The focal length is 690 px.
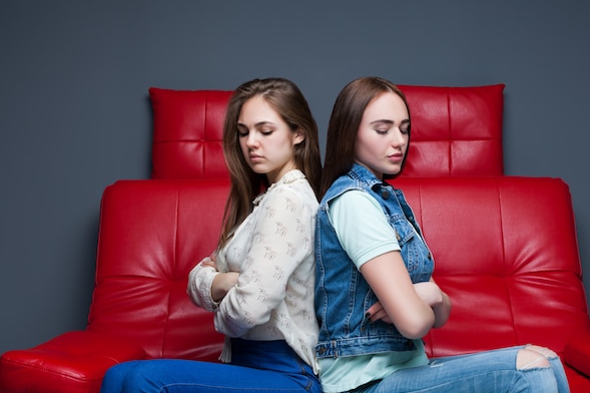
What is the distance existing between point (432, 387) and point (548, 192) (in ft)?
4.26

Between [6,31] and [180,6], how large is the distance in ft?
2.52

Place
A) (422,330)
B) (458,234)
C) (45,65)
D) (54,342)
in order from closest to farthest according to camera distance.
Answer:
(422,330), (54,342), (458,234), (45,65)

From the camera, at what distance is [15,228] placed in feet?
9.70

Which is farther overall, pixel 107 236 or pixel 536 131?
pixel 536 131

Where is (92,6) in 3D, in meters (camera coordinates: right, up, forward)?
(-0.89, 0.84, 3.04)

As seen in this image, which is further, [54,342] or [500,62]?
[500,62]

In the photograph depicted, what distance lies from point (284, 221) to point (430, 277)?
1.27 feet

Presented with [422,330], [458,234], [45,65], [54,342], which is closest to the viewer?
[422,330]

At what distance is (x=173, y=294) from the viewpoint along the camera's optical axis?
8.05 feet

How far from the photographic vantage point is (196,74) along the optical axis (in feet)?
9.93

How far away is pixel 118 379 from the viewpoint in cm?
152

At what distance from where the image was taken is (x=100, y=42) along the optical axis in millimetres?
3031

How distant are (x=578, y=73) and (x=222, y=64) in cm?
158

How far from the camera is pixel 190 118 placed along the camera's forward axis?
2.81 m

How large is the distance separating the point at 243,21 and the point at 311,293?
1.72 meters

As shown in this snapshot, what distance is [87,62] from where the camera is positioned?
9.92ft

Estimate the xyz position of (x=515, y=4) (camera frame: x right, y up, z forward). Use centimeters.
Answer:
(98, 86, 308)

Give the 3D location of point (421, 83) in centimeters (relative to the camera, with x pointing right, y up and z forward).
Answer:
(56, 50, 305)

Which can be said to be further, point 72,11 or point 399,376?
point 72,11

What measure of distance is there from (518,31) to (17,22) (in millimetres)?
2213

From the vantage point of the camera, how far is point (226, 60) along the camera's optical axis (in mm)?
3036

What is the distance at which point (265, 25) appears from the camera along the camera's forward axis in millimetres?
3058
